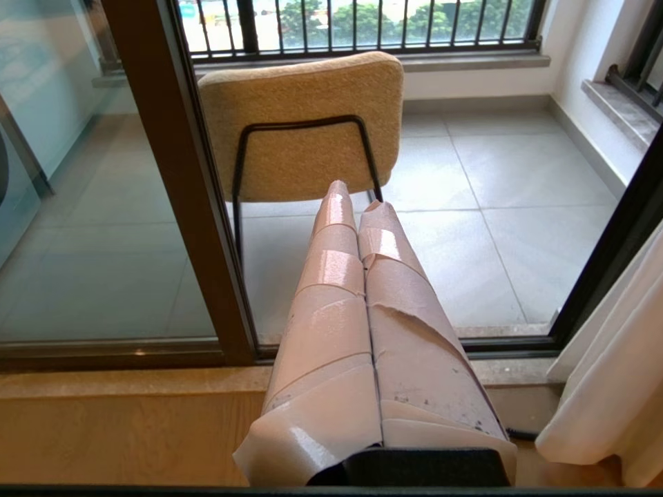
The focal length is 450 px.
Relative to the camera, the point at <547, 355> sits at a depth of 1.4 metres.
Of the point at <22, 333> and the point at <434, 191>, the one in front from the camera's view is the point at <22, 333>.
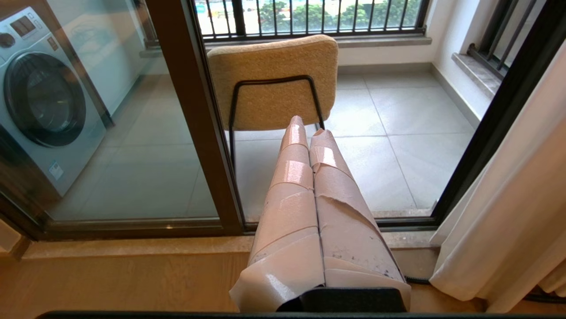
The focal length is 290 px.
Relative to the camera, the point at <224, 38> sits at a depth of 2.3 metres.
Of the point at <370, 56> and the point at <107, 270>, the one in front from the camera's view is the point at <107, 270>.
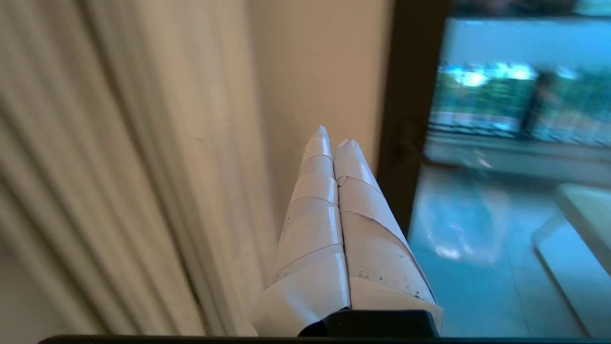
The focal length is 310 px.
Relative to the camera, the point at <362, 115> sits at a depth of 0.6 metres.
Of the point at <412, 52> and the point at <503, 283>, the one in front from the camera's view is the point at <412, 52>.
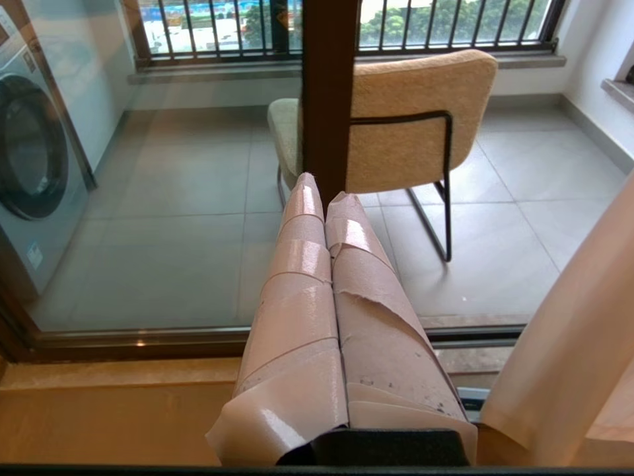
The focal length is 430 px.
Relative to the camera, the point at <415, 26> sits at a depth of 2.3 metres.
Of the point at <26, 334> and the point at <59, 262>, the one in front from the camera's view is the point at <59, 262>.
